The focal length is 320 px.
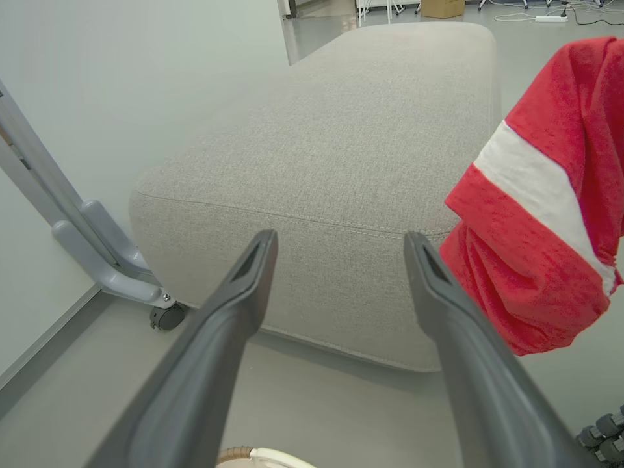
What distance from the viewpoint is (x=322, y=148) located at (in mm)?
427

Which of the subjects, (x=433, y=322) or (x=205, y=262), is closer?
(x=433, y=322)

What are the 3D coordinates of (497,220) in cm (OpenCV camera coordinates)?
(13.5, -1.0, 22.3)

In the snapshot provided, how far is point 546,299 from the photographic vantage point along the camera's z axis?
0.213 meters

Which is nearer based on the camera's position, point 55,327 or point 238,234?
point 238,234

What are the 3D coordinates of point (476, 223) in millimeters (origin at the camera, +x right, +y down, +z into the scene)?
(126, -8, 235)

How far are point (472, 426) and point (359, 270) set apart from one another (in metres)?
0.294

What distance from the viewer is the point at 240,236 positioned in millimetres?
410

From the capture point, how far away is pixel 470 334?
7.3cm

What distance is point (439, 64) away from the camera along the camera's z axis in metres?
0.626

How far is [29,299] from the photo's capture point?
1.977 ft

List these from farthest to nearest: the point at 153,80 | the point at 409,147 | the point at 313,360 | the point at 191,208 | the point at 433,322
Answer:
the point at 153,80 > the point at 313,360 > the point at 191,208 > the point at 409,147 > the point at 433,322

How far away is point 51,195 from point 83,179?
0.066 metres

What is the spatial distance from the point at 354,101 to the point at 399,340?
0.377 metres

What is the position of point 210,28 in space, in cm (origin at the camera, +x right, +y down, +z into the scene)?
(-28.8, -58.5, 89.3)

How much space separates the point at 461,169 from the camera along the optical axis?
1.206ft

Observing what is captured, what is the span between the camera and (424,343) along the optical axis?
1.266 feet

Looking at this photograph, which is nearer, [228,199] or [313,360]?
[228,199]

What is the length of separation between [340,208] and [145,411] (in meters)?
0.320

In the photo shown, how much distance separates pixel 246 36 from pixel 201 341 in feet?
3.943

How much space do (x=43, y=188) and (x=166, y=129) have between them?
313 mm

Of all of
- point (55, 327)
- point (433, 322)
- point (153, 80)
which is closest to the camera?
point (433, 322)

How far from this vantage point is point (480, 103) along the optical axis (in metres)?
0.496
